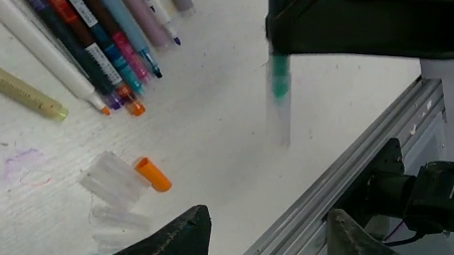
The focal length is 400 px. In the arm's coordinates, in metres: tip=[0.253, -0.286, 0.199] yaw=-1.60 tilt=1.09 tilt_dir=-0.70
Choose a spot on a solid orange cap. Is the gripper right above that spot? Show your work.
Solid orange cap: pixel (162, 184)
Spot straight below the gripper: (68, 175)
Error right in the image ≈ 0.066 m
Error up in the image ≈ -0.013 m
Image right, in the arm's axes = (cos(yaw), sin(yaw)) = (cos(-1.60), sin(-1.60)) = (-0.029, -1.000)
Image up, in the arm's axes = (-sin(yaw), cos(yaw)) = (1.000, -0.029)
Move = error right × image right + error up × image up = 0.066 × (-0.029, -1.000) + (-0.013) × (1.000, -0.029) = (-0.015, -0.066) m
Target = tip + move = (0.253, -0.286) + (-0.015, -0.066) = (0.238, -0.352) m
Distance to move = √((-0.015)² + (-0.066)²) = 0.068 m
Lined up (within 0.02 m)? 0.068 ≥ 0.02, so no
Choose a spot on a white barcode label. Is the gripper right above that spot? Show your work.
White barcode label: pixel (94, 50)
Spot straight below the gripper: (68, 175)
Error right in the image ≈ 0.017 m
Error up in the image ≈ 0.084 m
Image right, in the arm's axes = (cos(yaw), sin(yaw)) = (cos(-1.60), sin(-1.60)) = (-0.029, -1.000)
Image up, in the arm's axes = (-sin(yaw), cos(yaw)) = (1.000, -0.029)
Move = error right × image right + error up × image up = 0.017 × (-0.029, -1.000) + 0.084 × (1.000, -0.029) = (0.084, -0.019) m
Target = tip + move = (0.253, -0.286) + (0.084, -0.019) = (0.337, -0.305) m
Distance to move = √(0.084² + (-0.019)²) = 0.086 m
Lined up (within 0.02 m)? 0.086 ≥ 0.02, so no
